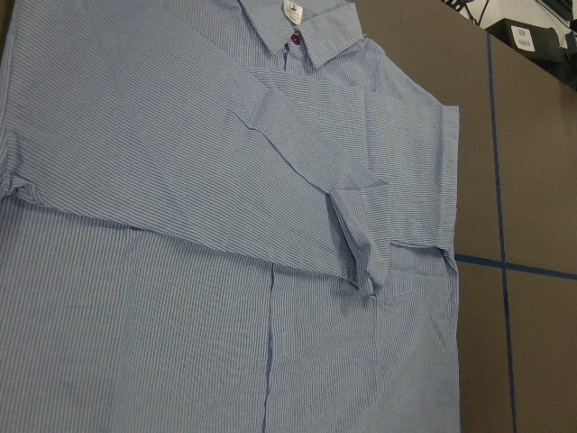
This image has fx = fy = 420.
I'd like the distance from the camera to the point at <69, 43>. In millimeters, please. 336 mm
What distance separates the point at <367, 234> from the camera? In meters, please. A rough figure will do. 0.44 m
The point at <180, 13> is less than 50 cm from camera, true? yep
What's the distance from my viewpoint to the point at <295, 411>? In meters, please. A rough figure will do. 0.39 m
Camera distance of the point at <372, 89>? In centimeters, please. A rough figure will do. 53 cm
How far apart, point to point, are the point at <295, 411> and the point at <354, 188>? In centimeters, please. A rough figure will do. 24 cm
